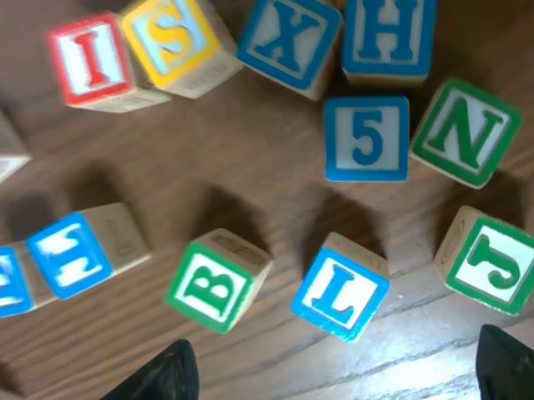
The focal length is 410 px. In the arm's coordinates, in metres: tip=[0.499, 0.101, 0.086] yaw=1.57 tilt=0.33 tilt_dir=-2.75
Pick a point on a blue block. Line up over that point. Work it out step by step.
Blue block: pixel (368, 132)
Going straight down, the gripper lands at: (348, 293)
Gap right in the image ~ 0.007 m
Gap up in the image ~ 0.061 m
Image right, in the arm's axes = (cos(yaw), sin(yaw)) = (cos(1.57), sin(1.57)) = (0.001, 1.000)
Image up, in the arm's axes = (-sin(yaw), cos(yaw)) = (-1.000, 0.001)
Move = gap right * image right + gap up * image up = 0.007 * (0.001, 1.000) + 0.061 * (-1.000, 0.001) = (-0.061, 0.007) m
Target = tip + move = (0.499, 0.101) + (-0.061, 0.007) = (0.438, 0.108) m
Distance to move = sqrt((-0.061)**2 + 0.007**2) = 0.061 m
Lined up before moving (within 0.02 m)? 0.061 >= 0.02, so no
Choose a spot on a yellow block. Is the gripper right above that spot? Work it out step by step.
Yellow block: pixel (174, 41)
Going straight down, the gripper lands at: (348, 293)
Gap right in the image ~ -0.065 m
Gap up in the image ~ 0.094 m
Image right, in the arm's axes = (cos(yaw), sin(yaw)) = (cos(1.57), sin(1.57)) = (0.001, 1.000)
Image up, in the arm's axes = (-sin(yaw), cos(yaw)) = (-1.000, 0.001)
Move = gap right * image right + gap up * image up = -0.065 * (0.001, 1.000) + 0.094 * (-1.000, 0.001) = (-0.094, -0.065) m
Target = tip + move = (0.499, 0.101) + (-0.094, -0.065) = (0.405, 0.036) m
Distance to move = sqrt((-0.094)**2 + (-0.065)**2) = 0.114 m
Lined up (within 0.02 m)? 0.114 >= 0.02, so no
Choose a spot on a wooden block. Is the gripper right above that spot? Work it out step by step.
Wooden block: pixel (223, 269)
Going straight down, the gripper lands at: (348, 293)
Gap right in the image ~ -0.049 m
Gap up in the image ~ 0.008 m
Image right, in the arm's axes = (cos(yaw), sin(yaw)) = (cos(1.57), sin(1.57)) = (0.001, 1.000)
Image up, in the arm's axes = (-sin(yaw), cos(yaw)) = (-1.000, 0.001)
Move = gap right * image right + gap up * image up = -0.049 * (0.001, 1.000) + 0.008 * (-1.000, 0.001) = (-0.008, -0.049) m
Target = tip + move = (0.499, 0.101) + (-0.008, -0.049) = (0.491, 0.052) m
Distance to move = sqrt((-0.008)**2 + (-0.049)**2) = 0.050 m
Lined up (within 0.02 m)? 0.050 >= 0.02, so no
